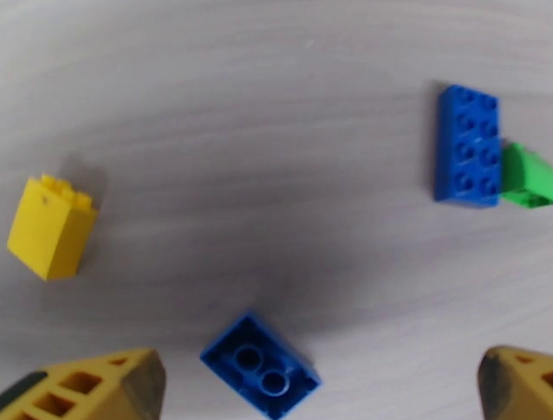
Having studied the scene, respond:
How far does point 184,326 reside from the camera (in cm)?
17.0

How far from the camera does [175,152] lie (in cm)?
17.7

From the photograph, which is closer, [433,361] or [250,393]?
[250,393]

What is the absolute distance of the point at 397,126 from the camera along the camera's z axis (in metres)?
0.183

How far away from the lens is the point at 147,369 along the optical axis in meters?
0.088

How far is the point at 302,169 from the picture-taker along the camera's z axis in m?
0.179

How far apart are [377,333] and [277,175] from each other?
0.095 meters

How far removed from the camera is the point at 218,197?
0.176 m

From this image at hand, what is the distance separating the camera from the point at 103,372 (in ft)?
0.243

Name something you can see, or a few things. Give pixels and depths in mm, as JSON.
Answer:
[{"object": "small blue plastic brick", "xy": [261, 378], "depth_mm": 150}, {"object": "grey-brown tabletop", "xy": [211, 77], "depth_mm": 181}]

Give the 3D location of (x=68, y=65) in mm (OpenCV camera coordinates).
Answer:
(-131, -86, 179)

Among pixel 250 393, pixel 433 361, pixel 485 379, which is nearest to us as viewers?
pixel 485 379

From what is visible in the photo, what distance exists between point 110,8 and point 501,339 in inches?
12.51

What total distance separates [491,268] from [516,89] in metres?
0.120

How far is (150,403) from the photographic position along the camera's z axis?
0.285 feet

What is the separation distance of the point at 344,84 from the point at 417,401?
18.1cm

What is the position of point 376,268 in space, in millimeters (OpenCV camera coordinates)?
(50, 29, 176)

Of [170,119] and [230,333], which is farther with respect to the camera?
[170,119]
